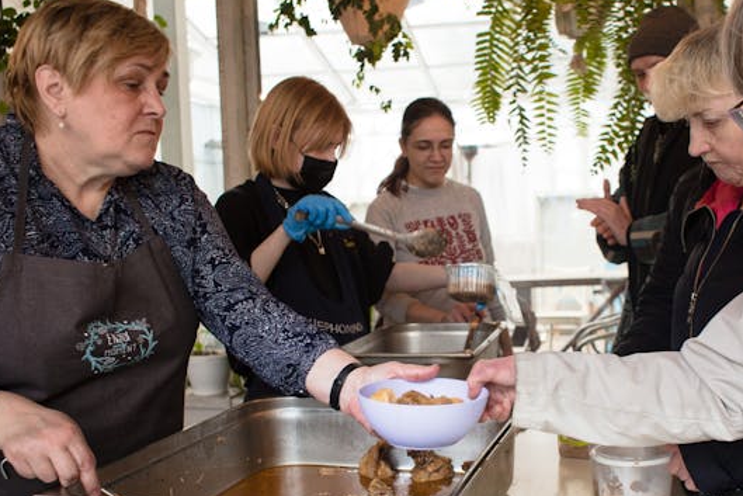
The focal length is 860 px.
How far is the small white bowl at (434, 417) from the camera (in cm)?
133.7
